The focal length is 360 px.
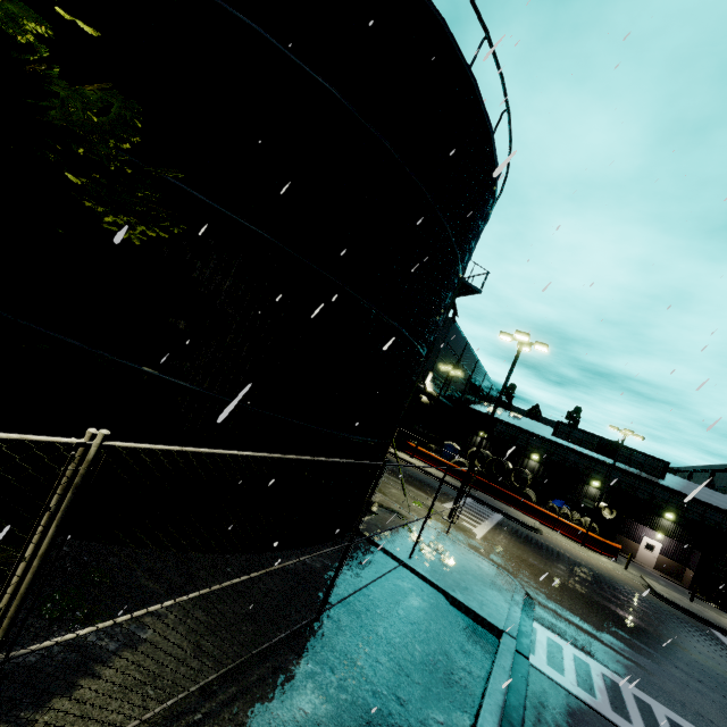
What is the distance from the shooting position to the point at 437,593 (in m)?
9.87

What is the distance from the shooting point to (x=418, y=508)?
18.0 metres

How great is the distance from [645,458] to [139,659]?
4758cm

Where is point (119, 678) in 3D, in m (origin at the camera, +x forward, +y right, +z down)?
(4.19, -2.81, 3.63)

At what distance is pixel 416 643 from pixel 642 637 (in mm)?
12949

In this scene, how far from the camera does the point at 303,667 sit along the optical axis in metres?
5.49

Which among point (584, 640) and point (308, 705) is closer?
point (308, 705)

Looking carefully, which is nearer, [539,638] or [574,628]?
[539,638]

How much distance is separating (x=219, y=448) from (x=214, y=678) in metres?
3.50

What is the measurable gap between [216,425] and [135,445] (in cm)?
437

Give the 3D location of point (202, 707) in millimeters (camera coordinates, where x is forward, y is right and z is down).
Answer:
(4285, -1895, 4051)

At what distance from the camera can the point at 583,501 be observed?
37.4 m

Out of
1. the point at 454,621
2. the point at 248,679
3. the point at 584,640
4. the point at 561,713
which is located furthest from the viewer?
the point at 584,640

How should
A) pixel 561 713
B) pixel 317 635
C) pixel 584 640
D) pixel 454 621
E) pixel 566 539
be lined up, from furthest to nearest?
pixel 566 539
pixel 584 640
pixel 454 621
pixel 561 713
pixel 317 635

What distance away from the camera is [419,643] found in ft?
24.6

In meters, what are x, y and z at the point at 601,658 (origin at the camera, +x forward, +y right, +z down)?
(10.74, 7.03, 8.71)

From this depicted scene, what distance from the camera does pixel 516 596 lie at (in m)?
11.7

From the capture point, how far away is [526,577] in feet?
49.8

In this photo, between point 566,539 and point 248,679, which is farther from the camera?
point 566,539

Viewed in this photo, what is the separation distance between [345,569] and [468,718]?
3606 mm

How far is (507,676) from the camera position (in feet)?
23.8

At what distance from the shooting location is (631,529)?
1442 inches

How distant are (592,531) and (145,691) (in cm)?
3921
